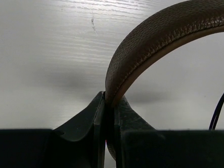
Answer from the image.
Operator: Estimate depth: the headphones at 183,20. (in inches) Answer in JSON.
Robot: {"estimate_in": 4}
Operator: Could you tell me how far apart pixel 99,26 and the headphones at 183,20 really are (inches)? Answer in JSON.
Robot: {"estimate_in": 6}
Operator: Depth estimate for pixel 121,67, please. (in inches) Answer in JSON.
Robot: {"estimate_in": 4}
